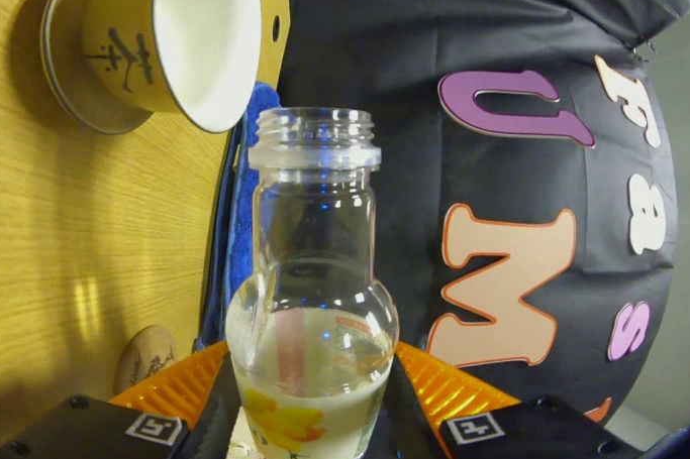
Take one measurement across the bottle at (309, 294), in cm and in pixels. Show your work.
Physical span ≈ 5.3 cm
Endpoints: (235, 294), (388, 294)
Apparent span = 388 - 235 = 153 px
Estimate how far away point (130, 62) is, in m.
0.084
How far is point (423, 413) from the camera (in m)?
0.077
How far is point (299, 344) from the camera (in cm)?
9.1
